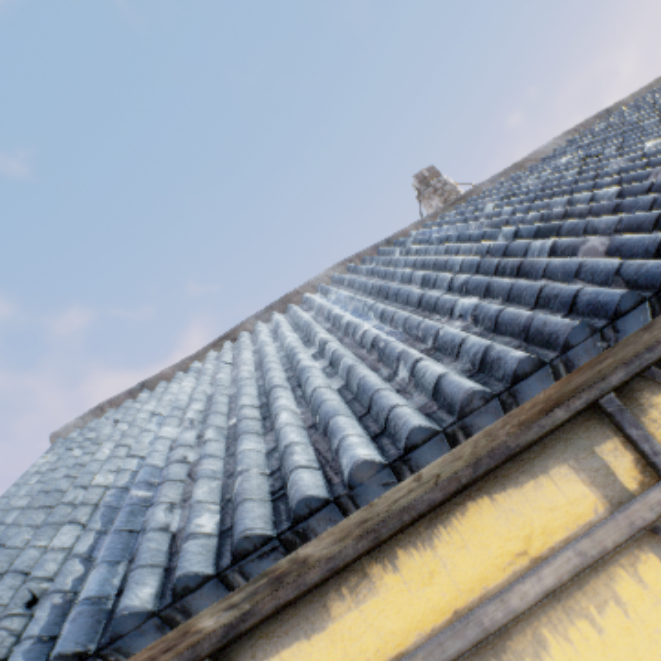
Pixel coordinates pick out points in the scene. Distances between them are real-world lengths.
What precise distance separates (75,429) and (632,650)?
5.38 meters

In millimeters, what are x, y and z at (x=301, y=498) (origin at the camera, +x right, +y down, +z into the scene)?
(-76, 469, 1621)

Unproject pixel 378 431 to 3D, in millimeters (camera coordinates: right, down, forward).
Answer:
(163, 336, 1922)

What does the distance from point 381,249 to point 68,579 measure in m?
4.48

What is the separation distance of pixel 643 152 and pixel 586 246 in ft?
5.04

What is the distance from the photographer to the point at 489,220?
4.16 m

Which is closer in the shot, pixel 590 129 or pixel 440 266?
pixel 440 266

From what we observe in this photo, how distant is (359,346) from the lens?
10.1ft

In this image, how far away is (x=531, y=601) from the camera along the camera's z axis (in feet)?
6.33

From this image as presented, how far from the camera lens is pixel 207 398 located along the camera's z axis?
4084 mm

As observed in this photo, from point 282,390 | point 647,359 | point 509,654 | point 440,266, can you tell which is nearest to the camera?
point 509,654

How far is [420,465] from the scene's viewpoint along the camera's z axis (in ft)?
5.58

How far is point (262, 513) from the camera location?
1757 millimetres

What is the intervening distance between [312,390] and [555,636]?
1.33 m

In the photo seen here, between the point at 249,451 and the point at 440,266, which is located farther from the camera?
the point at 440,266

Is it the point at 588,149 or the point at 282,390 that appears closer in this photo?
the point at 282,390

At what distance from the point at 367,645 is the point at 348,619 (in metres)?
0.10

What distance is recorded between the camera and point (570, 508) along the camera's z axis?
207 cm

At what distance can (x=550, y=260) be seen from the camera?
2403 mm

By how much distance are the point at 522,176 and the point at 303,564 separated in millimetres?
4831

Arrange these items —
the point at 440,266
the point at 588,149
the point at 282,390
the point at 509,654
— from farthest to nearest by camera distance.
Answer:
the point at 588,149 → the point at 440,266 → the point at 282,390 → the point at 509,654

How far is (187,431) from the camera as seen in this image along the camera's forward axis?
325cm

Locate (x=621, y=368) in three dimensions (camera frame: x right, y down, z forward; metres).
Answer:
(1.15, 0.15, 2.21)
